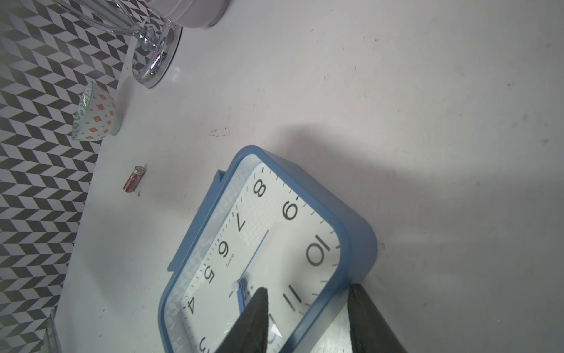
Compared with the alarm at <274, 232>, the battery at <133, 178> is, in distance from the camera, farther.
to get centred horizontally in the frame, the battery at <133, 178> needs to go right.
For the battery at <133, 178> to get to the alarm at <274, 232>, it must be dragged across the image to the right.
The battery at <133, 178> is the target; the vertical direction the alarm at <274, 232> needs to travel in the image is up.
